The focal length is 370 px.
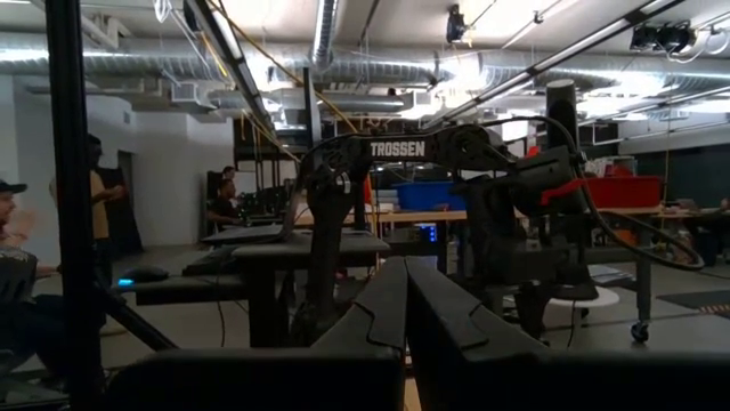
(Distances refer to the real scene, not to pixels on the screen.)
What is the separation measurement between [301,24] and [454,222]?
2683 mm

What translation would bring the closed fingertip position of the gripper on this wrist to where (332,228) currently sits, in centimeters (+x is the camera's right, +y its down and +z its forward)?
(-7.0, 1.7, 52.1)

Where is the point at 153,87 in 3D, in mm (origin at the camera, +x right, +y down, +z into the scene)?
(-2556, -1437, 4401)

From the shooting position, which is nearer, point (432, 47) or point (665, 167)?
point (432, 47)

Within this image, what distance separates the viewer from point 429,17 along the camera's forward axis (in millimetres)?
3946

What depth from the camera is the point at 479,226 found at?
0.454m

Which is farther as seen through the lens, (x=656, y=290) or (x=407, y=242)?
(x=656, y=290)

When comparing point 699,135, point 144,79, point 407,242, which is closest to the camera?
point 407,242

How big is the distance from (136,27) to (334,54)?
207.9 cm

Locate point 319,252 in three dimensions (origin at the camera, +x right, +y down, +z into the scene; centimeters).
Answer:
(-8.1, 7.6, 63.6)

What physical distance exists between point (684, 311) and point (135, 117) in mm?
6876

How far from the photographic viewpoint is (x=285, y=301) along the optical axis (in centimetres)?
105.0

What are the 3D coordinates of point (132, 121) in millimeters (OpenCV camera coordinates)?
(-3413, -1254, 5362)

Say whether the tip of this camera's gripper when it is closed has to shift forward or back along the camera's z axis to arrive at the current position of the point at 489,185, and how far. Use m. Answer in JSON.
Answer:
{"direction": "forward", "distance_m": 0.349}

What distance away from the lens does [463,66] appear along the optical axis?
4.497 m

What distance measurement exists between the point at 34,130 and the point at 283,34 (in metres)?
2.974

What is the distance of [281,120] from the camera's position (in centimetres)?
512.5

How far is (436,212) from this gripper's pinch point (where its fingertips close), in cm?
237.0

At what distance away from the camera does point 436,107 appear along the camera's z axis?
5.483m

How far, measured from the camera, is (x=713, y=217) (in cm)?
466.9

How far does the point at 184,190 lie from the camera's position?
539.2cm

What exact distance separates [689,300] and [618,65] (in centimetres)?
295.9

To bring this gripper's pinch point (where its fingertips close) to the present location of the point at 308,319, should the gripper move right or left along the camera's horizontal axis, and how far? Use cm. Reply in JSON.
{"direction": "left", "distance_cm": 11.3}

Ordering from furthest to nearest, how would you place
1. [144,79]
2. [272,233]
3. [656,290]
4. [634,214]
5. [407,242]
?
[144,79], [656,290], [407,242], [634,214], [272,233]

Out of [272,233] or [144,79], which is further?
[144,79]

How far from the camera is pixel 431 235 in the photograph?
3.201 m

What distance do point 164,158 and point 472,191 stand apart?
5854 millimetres
